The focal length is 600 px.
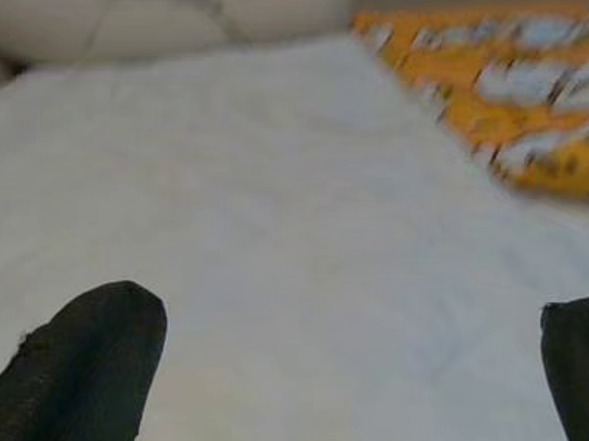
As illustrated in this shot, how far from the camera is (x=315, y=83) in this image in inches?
37.32

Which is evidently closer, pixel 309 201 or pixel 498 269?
pixel 498 269

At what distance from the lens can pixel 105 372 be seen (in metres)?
0.076

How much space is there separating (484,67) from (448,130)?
235mm

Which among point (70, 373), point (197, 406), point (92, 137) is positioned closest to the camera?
point (70, 373)

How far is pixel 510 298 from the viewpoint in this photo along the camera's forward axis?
1.456ft

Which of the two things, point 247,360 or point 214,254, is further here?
point 214,254

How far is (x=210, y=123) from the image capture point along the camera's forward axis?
85.0cm

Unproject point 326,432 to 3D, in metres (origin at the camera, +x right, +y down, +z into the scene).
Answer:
(0.019, 0.127, 0.351)

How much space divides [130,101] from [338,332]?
0.654 metres

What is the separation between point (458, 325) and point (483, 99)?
0.462 metres

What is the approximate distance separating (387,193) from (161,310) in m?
0.518

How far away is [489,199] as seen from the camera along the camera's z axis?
22.63 inches

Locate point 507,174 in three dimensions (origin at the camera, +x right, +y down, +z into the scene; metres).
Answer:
(0.210, -0.044, 0.600)

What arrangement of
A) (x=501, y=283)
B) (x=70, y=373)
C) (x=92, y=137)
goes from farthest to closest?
(x=92, y=137), (x=501, y=283), (x=70, y=373)

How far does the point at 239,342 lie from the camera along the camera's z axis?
427mm

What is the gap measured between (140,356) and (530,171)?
542 mm

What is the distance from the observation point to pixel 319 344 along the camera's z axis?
16.46 inches

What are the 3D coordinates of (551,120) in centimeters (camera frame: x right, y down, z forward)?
(29.8, -11.5, 70.7)

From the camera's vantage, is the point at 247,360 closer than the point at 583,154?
Yes

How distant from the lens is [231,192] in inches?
25.44

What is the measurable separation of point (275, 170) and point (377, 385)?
35.2 centimetres

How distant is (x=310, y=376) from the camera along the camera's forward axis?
0.392 metres
